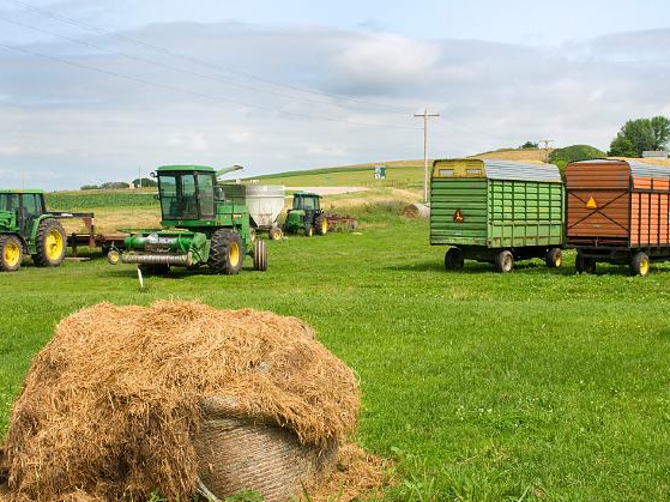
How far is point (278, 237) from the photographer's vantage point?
41999 millimetres

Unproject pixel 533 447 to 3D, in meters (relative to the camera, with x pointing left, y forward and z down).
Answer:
(-1.58, 6.99, 1.57)

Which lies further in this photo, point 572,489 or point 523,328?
point 523,328

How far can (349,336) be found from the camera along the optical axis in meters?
12.5

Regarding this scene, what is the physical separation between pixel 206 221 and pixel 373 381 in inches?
652

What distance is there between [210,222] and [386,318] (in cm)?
1227

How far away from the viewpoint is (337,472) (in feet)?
21.4

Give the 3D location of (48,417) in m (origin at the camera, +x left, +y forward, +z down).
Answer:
(1.96, 6.23, 1.14)

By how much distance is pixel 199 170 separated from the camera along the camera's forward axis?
2546 cm

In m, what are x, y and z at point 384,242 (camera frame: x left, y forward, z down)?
(-2.08, 37.38, -0.35)

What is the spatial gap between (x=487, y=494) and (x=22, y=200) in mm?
26640

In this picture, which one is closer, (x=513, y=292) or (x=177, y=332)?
(x=177, y=332)

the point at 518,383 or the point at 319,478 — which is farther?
the point at 518,383

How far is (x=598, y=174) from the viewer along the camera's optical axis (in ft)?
74.5

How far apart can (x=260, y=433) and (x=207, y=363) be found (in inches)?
23.0

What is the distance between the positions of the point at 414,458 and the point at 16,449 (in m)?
2.88

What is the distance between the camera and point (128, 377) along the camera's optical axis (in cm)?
605

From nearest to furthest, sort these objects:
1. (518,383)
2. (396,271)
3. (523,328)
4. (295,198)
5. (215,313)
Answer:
1. (215,313)
2. (518,383)
3. (523,328)
4. (396,271)
5. (295,198)

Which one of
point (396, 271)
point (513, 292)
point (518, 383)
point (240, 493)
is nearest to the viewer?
point (240, 493)

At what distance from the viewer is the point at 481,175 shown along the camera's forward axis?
78.2 ft

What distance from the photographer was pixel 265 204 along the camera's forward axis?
4211cm

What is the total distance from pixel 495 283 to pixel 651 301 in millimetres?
4410

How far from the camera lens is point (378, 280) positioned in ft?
71.2
